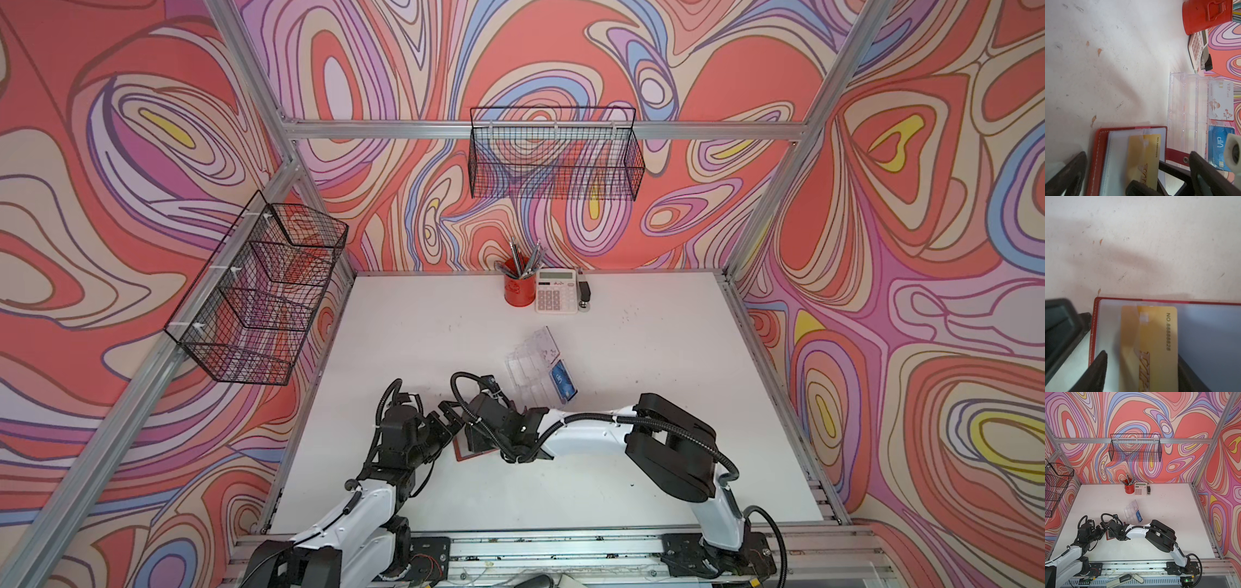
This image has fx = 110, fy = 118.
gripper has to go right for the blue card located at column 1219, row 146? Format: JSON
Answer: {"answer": true}
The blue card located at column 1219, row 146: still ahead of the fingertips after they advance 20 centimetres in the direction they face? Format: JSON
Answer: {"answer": false}
